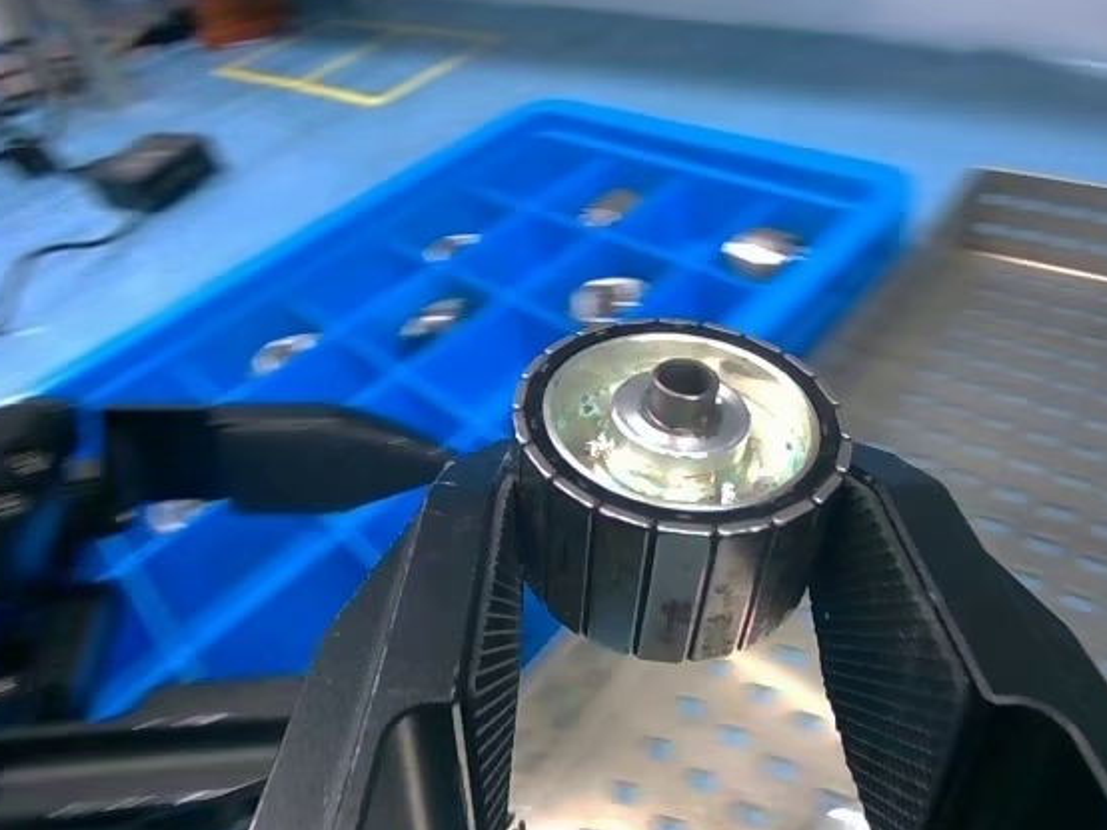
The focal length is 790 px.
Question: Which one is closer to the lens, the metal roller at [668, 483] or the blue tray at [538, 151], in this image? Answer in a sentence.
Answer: Between the metal roller at [668, 483] and the blue tray at [538, 151], the lens is nearest to the metal roller.

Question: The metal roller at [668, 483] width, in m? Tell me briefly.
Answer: The metal roller at [668, 483] has a width of 0.032 m.

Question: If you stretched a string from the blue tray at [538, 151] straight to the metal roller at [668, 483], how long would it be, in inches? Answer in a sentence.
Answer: The vector from the blue tray at [538, 151] to the metal roller at [668, 483] has a length of 16.2 in.

